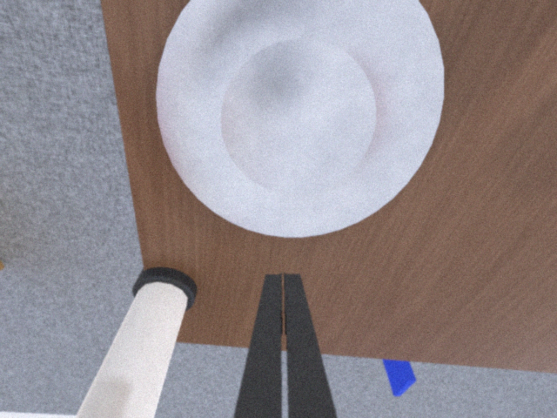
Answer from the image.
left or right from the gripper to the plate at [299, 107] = right
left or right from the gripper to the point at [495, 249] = right
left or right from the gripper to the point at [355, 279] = right
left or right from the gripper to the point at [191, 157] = left
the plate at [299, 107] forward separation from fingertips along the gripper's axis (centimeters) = 17.8
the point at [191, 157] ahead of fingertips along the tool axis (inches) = 6.7
